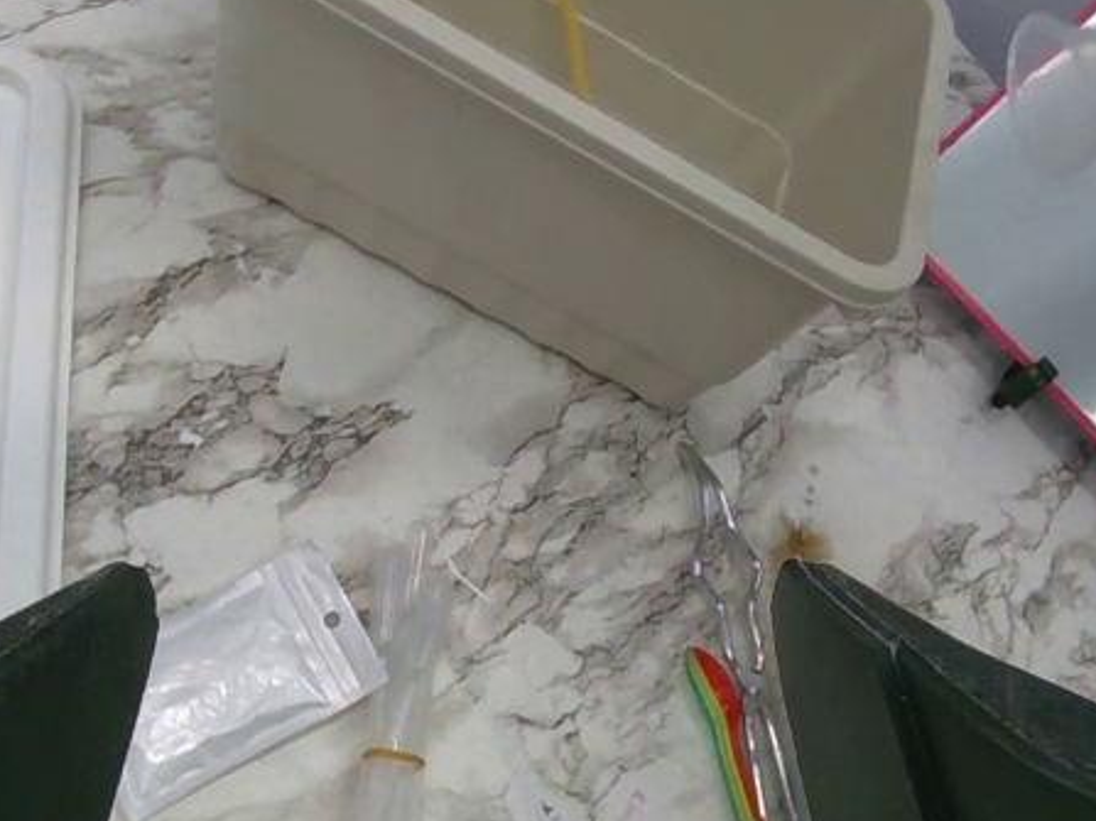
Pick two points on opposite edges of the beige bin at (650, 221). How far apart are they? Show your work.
Actual size ≈ 29.7 cm
Opposite edges: (219, 129), (940, 129)
Size in the image = 940 - 219 = 721 px
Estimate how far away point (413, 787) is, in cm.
36.7
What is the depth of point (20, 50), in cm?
45.8
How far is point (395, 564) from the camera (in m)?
0.40
